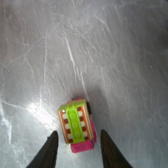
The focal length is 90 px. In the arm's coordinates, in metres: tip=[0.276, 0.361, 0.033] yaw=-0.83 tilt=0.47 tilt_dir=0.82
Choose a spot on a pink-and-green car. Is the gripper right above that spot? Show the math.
Pink-and-green car: at (77, 125)
Spot straight below the gripper: (78, 135)
Gap right in the image ≈ 0.000 m
Gap up in the image ≈ 0.013 m
Image right, in the arm's axes = (cos(yaw), sin(yaw)) = (cos(-0.83), sin(-0.83)) = (0.675, -0.738)
Image up, in the arm's axes = (-sin(yaw), cos(yaw)) = (0.738, 0.675)
Move = gap right × image right + gap up × image up = 0.000 × (0.675, -0.738) + 0.013 × (0.738, 0.675) = (0.010, 0.009) m
Target = tip + move = (0.276, 0.361) + (0.010, 0.009) = (0.286, 0.370) m
Length of the move = √(0.010² + 0.009²) = 0.013 m
Lined up (within 0.02 m)? 0.013 < 0.02, so yes
